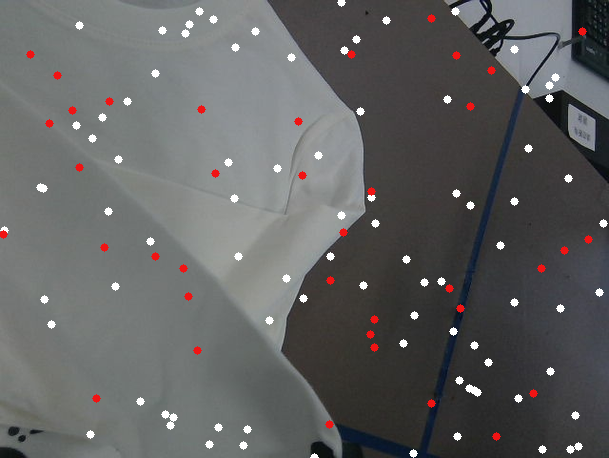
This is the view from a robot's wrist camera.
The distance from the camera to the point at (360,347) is 14.2 in.
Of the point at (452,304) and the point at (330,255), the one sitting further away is the point at (452,304).
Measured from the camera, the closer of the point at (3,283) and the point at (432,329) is the point at (3,283).
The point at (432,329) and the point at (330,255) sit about 5.2 in from each other.
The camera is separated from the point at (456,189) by 17.2 in.
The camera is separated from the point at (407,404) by 15.1 in.
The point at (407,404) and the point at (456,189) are 8.2 in apart.
